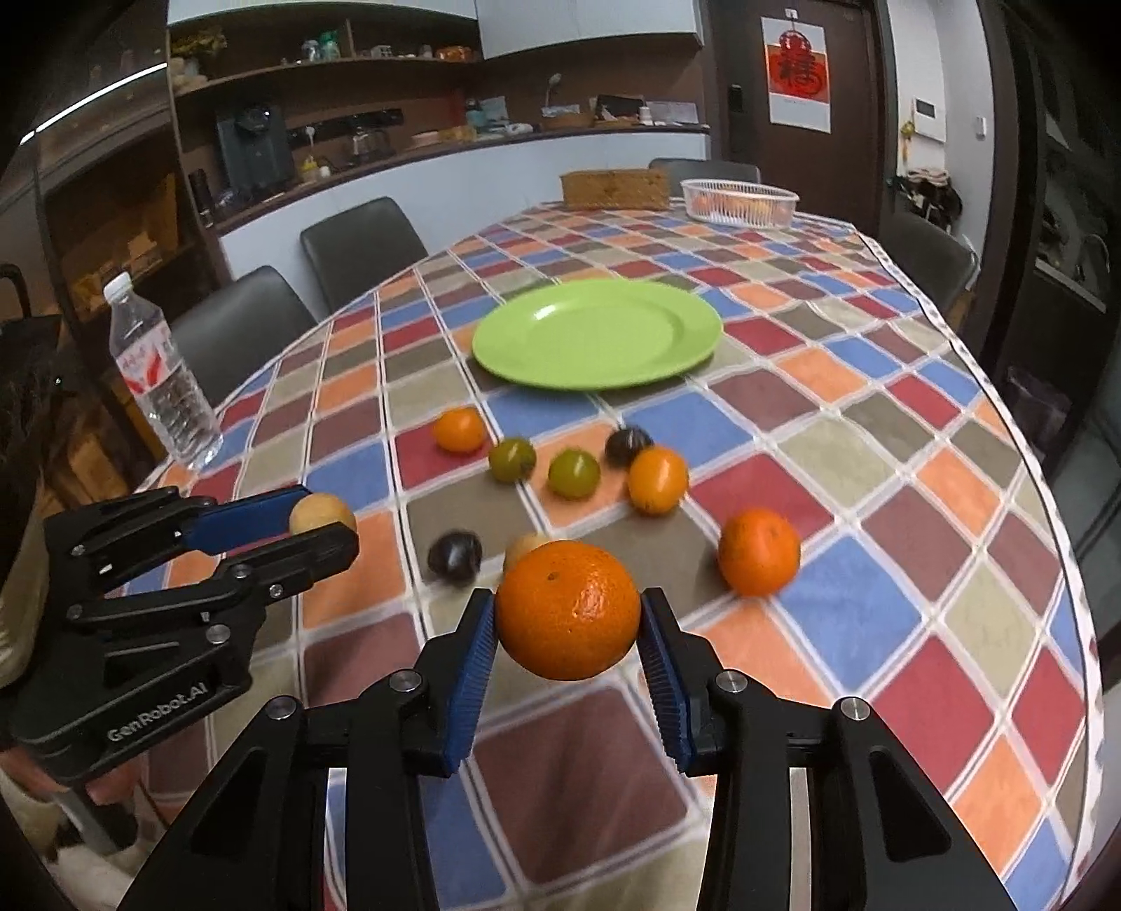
**Question:** Estimate the mandarin at 566,605's real width, not how big it looks in the image. Answer in meters. No need to be exact. Digits only.
**Answer:** 0.04

**Question:** Need the farther of the mandarin at 566,605 and the white basket from the camera.
**Answer:** white basket

